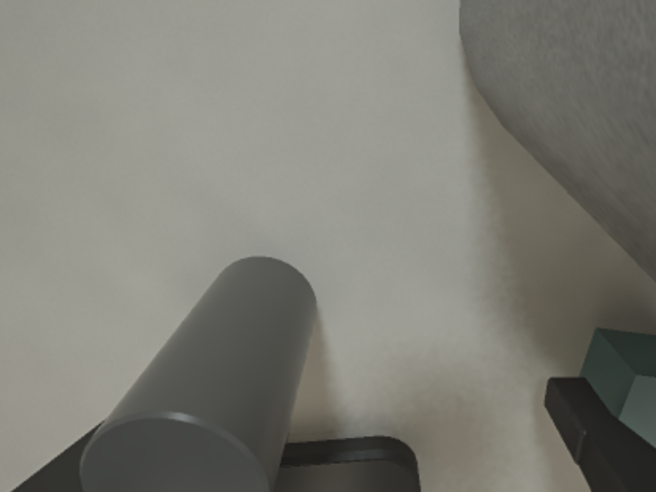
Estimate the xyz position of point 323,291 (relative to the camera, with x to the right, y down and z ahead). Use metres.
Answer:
(-0.001, 0.011, 0.117)

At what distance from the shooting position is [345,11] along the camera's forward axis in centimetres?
9.5

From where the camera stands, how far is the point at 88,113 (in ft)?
0.354

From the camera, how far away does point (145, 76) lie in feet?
0.341

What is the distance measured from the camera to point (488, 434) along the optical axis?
5.01 inches

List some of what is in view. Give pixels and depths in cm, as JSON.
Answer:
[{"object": "cylinder", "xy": [207, 418], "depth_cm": 6.3}, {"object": "block", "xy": [655, 388], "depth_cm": 9.5}]

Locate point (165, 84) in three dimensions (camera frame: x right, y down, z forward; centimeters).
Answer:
(-3.4, -3.4, 10.4)

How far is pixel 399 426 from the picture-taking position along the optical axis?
0.129m

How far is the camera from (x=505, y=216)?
10.6 centimetres

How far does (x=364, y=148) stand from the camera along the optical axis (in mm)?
104

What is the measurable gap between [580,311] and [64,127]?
127 mm

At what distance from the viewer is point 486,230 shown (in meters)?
0.108

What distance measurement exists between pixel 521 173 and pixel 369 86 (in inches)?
1.51

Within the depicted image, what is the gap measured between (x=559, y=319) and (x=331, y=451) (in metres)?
0.068
